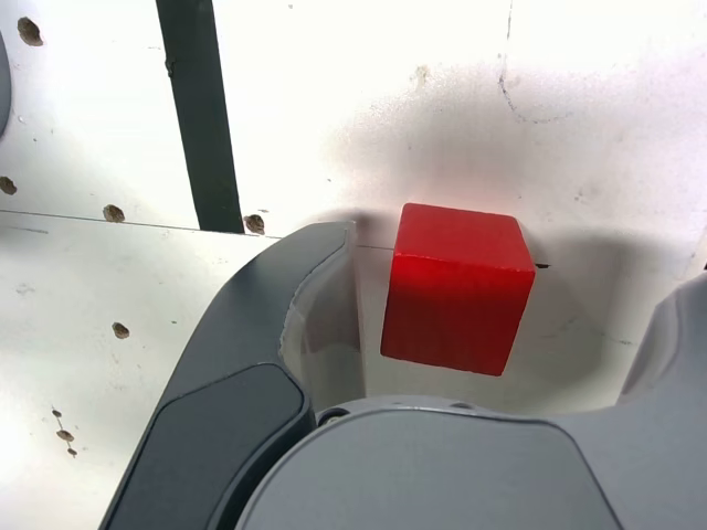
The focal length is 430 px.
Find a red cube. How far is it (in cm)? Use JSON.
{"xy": [462, 275], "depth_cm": 12.0}
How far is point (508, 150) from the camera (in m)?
0.141
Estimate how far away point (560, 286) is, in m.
0.161
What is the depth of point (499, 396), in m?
0.191
